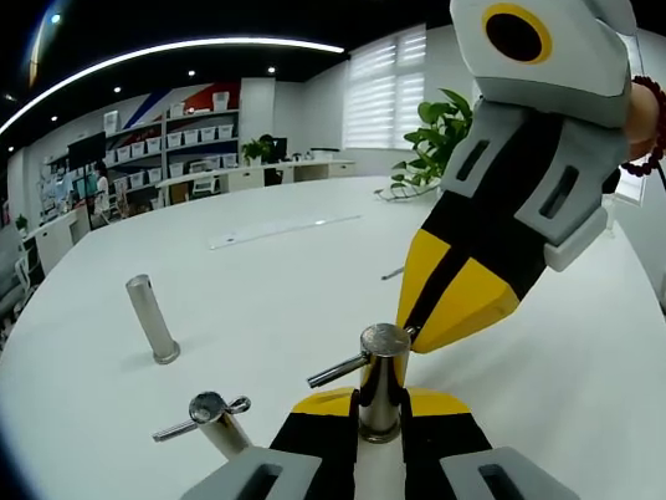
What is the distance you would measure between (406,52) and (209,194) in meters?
3.63

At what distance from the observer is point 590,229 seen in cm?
5.8

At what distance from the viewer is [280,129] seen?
499.3 cm

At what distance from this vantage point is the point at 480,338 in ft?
0.56

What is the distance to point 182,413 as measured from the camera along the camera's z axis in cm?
11.8

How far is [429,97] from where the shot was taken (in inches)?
100.82

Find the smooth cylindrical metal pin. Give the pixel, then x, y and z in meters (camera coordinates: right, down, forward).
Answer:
(383, 387), at (0.019, 0.056, 0.095)

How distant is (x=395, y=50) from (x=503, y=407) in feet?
13.20

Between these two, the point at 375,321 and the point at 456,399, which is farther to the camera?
the point at 375,321

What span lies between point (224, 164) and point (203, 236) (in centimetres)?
483.3

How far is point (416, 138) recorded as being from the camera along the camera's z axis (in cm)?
71.3

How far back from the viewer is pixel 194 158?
420.6 centimetres

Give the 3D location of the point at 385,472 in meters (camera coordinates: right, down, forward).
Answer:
(0.020, 0.104, 0.089)

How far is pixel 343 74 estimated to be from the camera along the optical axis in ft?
12.77

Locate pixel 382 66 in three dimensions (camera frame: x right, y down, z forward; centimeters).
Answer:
(58.1, -270.0, 311.1)

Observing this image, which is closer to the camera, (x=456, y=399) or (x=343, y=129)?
(x=456, y=399)

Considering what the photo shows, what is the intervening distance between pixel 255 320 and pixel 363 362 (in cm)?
14.1

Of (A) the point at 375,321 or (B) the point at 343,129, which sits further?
(B) the point at 343,129
